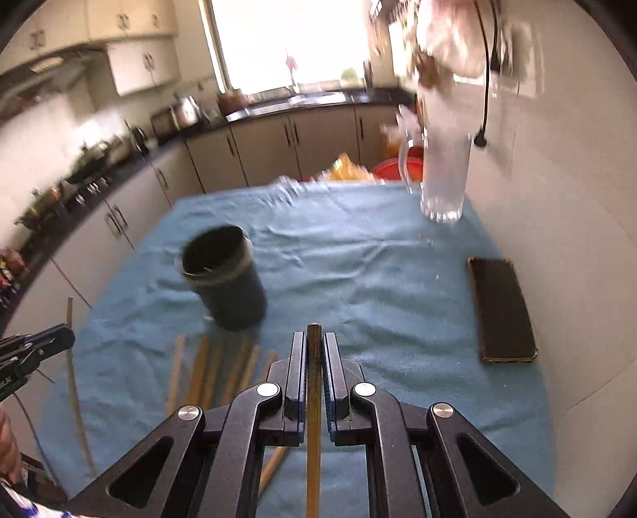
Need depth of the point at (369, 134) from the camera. approx. 1280 mm
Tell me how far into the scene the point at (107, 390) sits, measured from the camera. approx. 220 mm
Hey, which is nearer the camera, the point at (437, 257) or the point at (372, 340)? the point at (372, 340)
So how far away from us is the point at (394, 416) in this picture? approx. 63 mm
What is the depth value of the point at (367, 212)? approx. 445 mm
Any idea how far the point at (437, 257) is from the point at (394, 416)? approx. 317 mm
